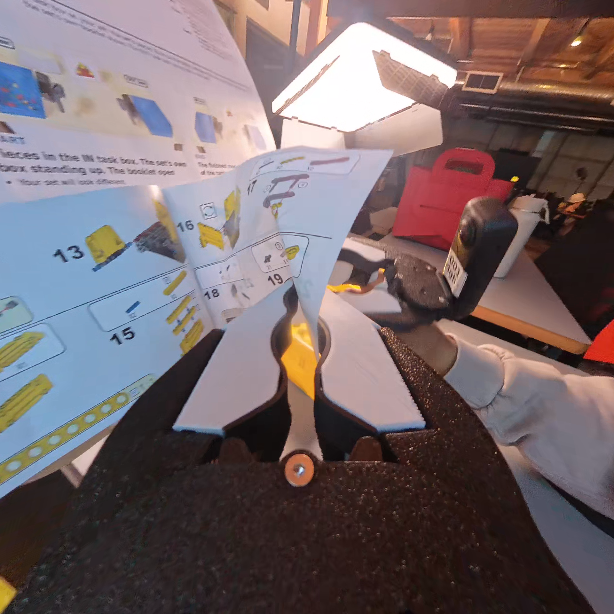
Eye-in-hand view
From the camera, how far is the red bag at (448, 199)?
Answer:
0.907 m
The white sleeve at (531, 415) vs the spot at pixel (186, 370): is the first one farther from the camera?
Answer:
yes
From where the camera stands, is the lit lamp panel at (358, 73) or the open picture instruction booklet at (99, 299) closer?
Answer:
the open picture instruction booklet
